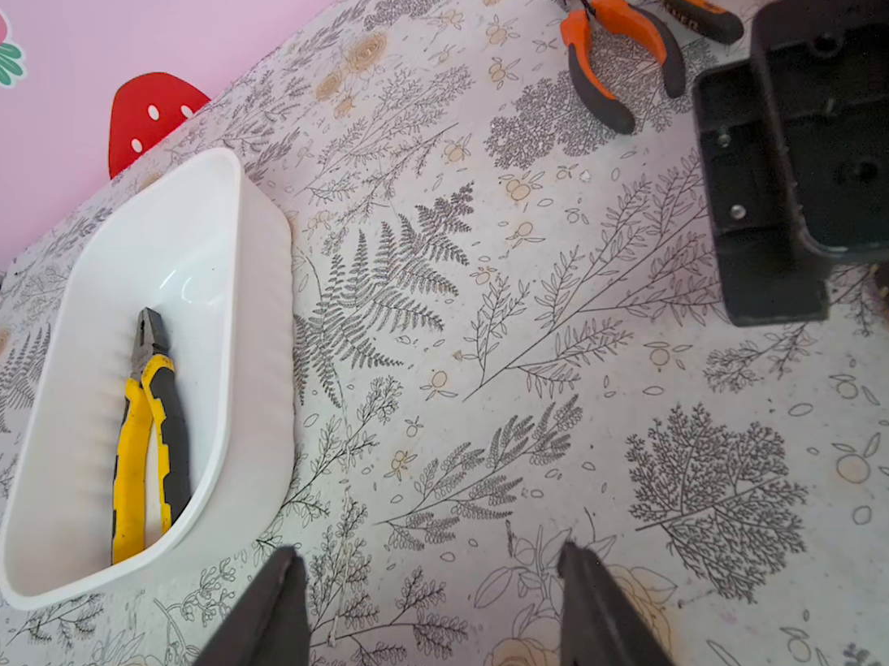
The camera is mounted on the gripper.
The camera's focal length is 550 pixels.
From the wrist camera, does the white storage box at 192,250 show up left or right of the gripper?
left
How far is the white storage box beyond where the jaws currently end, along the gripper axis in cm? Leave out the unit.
31.0
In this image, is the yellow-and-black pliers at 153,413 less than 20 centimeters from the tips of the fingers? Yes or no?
no
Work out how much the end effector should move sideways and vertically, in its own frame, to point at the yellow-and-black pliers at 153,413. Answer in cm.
left: 18.1 / down: 14.4
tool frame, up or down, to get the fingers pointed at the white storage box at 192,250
down
